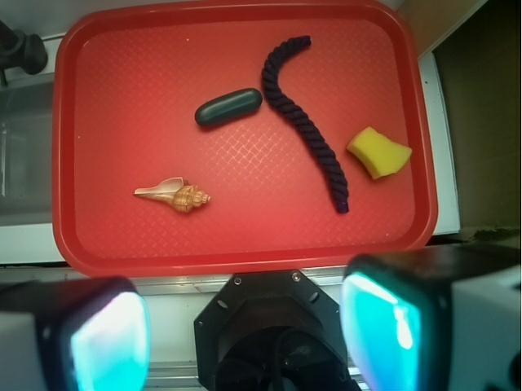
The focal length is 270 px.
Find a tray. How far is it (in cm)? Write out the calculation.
Position in the image: (122, 98)
Edge pixels: (53, 145), (426, 125)
Size in pixels = √((426 - 53)² + (145 - 125)²) = 374 px
Actual size ≈ 41.7 cm
Depth = focal length × actual size / size in pixels = 270 × 41.7 / 374 = 30.1 cm
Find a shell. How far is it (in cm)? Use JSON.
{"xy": [179, 195], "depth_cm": 28.5}
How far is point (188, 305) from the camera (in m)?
0.294
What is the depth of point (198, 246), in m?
0.293
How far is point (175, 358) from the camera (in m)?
0.290
